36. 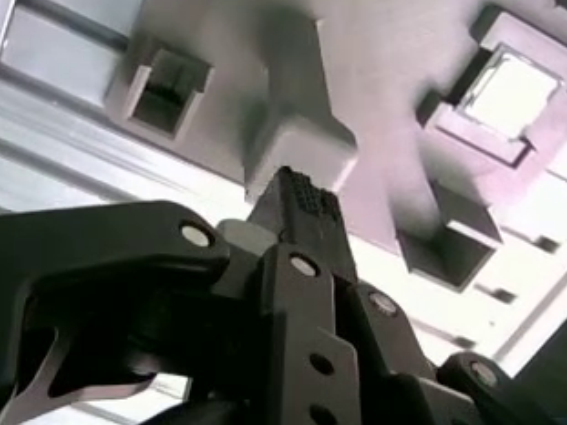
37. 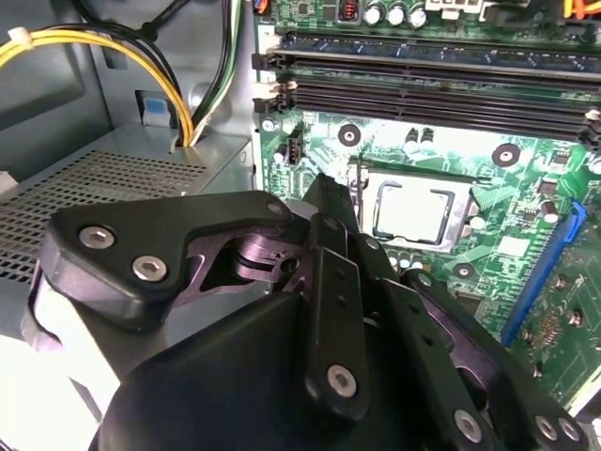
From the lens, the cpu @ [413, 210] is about 7.9 inches away.
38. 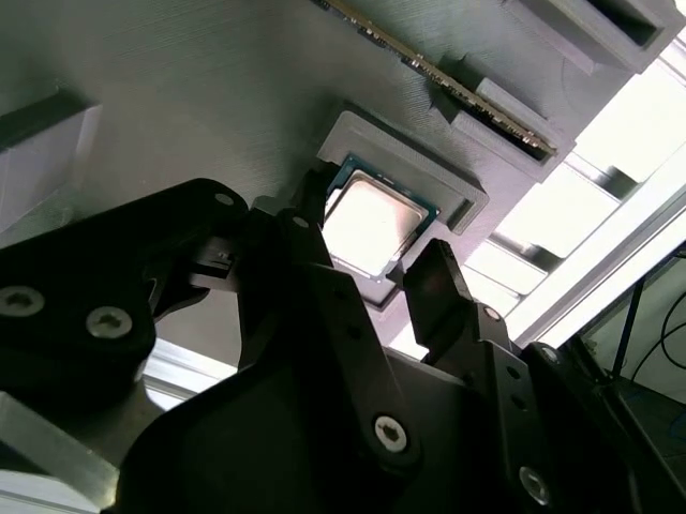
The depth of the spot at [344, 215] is 5.7 inches.
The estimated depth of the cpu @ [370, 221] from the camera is 5.7 inches.
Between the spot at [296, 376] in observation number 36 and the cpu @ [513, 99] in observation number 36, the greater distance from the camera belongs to the cpu @ [513, 99] in observation number 36.
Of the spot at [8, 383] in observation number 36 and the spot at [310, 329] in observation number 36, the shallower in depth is the spot at [8, 383] in observation number 36.
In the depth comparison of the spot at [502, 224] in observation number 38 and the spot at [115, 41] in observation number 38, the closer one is the spot at [115, 41] in observation number 38.
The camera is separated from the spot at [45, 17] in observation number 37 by 7.3 inches.
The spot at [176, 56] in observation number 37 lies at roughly 8.0 inches from the camera.
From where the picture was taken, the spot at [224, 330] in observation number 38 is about 7.6 inches away.
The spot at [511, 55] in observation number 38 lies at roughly 5.1 inches from the camera.
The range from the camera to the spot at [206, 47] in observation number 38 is 5.0 inches.
